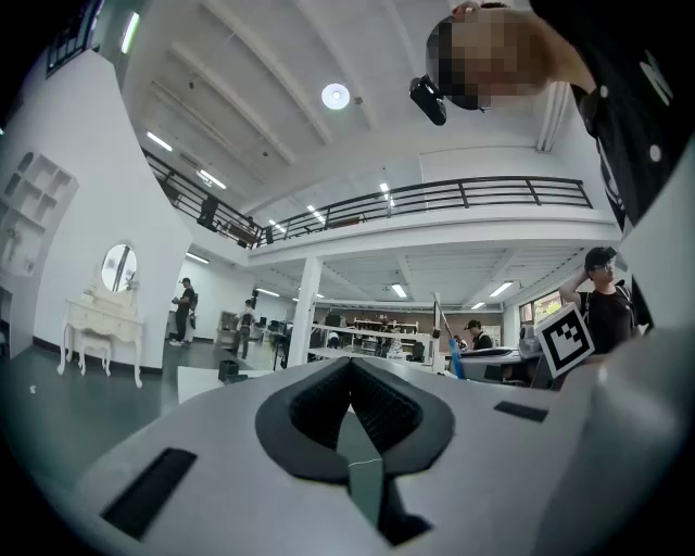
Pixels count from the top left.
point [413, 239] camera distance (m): 2.2
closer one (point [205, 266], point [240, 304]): point [205, 266]
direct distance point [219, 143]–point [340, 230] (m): 5.7
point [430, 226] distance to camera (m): 2.2
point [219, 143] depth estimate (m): 3.8
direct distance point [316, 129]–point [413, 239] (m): 4.4
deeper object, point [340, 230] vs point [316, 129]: point [316, 129]
